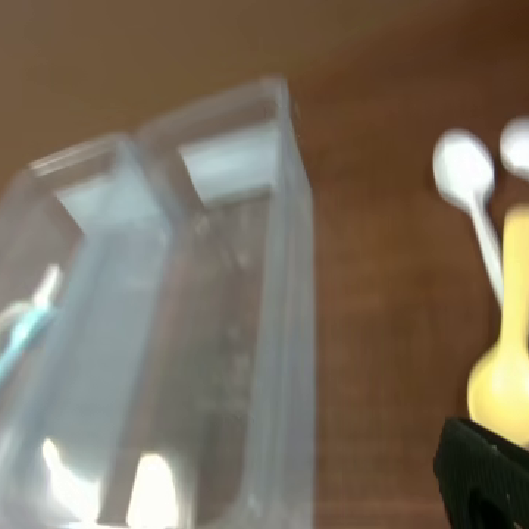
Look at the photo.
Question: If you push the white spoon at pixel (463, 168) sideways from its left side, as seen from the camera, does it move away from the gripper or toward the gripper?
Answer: away from the gripper

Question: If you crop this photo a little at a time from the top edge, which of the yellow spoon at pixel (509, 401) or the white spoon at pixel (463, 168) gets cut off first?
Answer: the white spoon

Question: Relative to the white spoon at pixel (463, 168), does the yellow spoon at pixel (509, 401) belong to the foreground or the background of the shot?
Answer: the foreground

